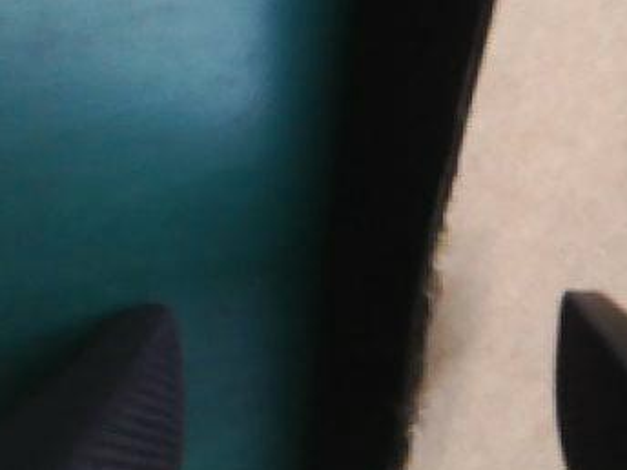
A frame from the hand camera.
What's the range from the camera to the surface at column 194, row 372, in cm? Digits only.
13.2
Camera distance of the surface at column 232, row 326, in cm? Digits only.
13.3
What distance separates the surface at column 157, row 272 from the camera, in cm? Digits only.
12.2
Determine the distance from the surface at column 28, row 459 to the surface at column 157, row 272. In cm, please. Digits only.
4.0
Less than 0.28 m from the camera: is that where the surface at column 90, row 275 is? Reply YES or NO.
YES
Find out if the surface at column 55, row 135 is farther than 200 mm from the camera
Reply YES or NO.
NO
